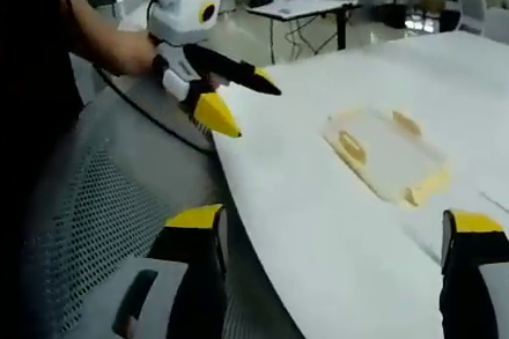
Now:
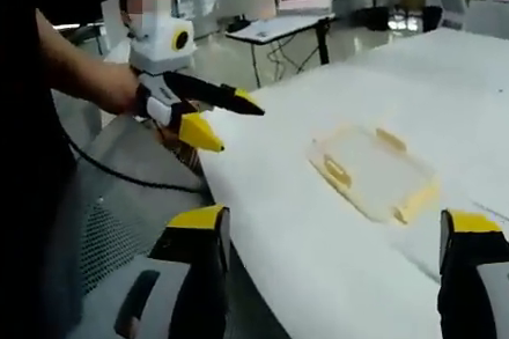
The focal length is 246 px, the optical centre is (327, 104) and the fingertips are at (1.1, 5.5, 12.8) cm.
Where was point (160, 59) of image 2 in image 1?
[183, 30]
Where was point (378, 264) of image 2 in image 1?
[386, 244]
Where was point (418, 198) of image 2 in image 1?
[430, 181]
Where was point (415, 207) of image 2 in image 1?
[428, 189]
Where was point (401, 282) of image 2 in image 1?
[408, 265]
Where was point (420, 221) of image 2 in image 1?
[431, 204]
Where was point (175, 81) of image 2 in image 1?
[194, 54]
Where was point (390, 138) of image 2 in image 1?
[406, 122]
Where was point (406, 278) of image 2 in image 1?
[412, 262]
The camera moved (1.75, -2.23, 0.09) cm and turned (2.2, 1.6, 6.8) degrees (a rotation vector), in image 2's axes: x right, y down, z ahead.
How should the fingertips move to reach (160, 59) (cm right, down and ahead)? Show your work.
Same point in image 1: (183, 30)
Lens distortion: too large to triangulate
Depth: about 22.8 cm
Right of the camera: about -18.9 cm
Down from the camera: about -5.1 cm
From the fingertips = (right, down, depth) - fingertips = (-18.9, -5.1, 22.8) - (1.1, 5.5, 12.8) = (-20.0, -10.6, 10.0) cm
Is that point where the fingertips would close? no
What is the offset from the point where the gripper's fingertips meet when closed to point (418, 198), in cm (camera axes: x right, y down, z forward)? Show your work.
Same point in image 1: (430, 181)
Lens distortion: too large to triangulate
Depth: about 26.7 cm
Right of the camera: about 10.9 cm
Down from the camera: about 11.3 cm
From the fingertips = (right, down, depth) - fingertips = (10.9, 11.3, 26.7) - (1.1, 5.5, 12.8) = (9.8, 5.8, 13.9) cm
Is that point where the fingertips would close? no
